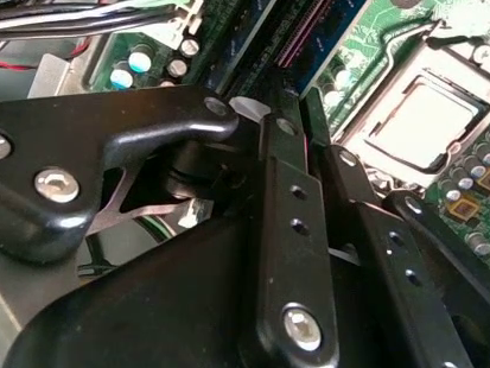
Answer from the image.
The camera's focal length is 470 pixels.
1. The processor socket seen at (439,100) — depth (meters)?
0.178
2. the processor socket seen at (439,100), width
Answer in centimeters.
5.6
